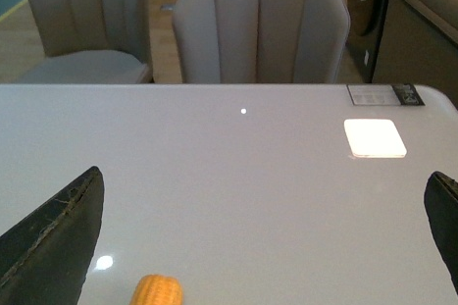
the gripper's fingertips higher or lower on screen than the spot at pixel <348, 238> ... higher
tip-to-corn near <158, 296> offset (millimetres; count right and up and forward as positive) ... [-79, -283, 149]
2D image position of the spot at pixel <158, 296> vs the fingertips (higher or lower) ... lower
